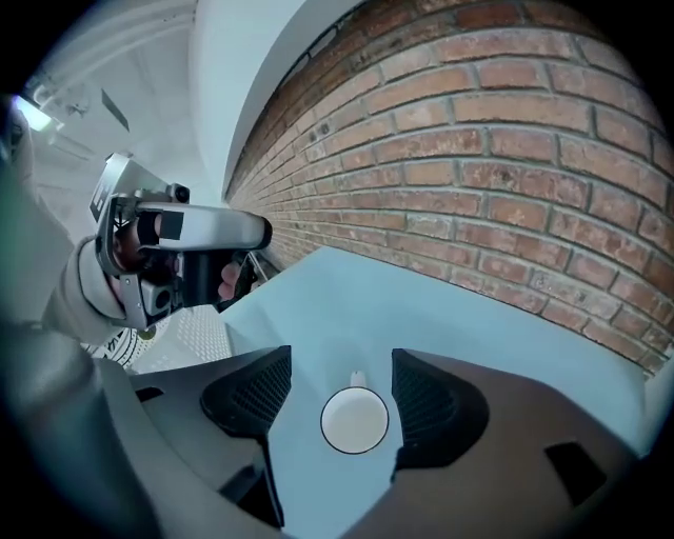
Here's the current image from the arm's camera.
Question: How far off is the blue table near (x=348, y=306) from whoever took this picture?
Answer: 40.5 cm

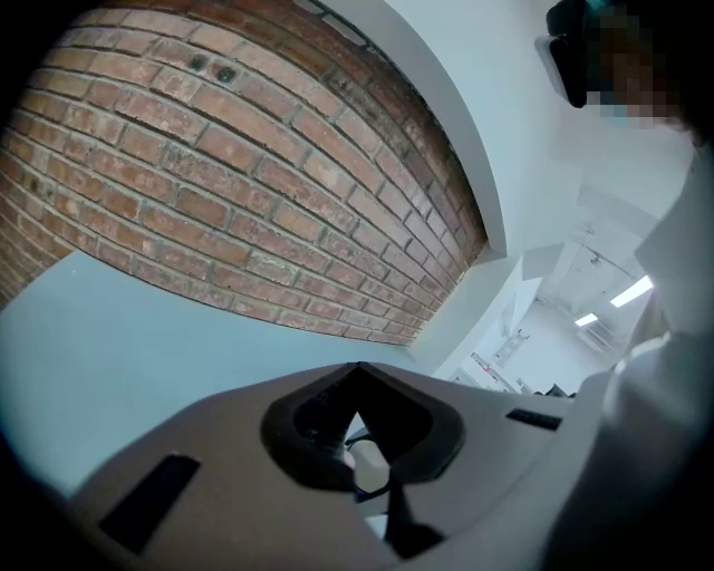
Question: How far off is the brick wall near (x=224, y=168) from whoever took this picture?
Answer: 21.8 cm

